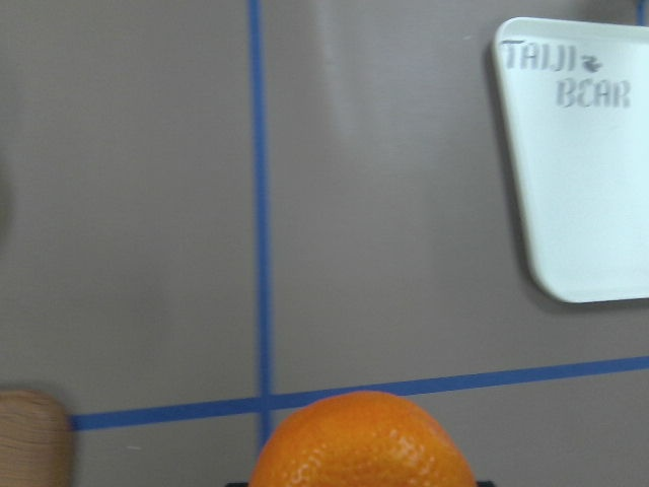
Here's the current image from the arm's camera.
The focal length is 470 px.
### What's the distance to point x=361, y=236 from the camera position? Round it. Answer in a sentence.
The camera is 14 inches from point x=361, y=236.

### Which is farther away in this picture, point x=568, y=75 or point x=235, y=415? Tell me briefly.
Point x=568, y=75.

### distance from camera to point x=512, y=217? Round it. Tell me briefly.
15 inches or so.

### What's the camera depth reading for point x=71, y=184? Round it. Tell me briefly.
Roughly 13 inches from the viewpoint.

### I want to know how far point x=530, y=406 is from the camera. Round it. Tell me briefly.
Somewhere near 14 inches.

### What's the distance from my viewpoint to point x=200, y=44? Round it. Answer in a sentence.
It's about 15 inches away.

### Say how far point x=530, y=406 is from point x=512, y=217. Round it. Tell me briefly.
About 6 inches apart.

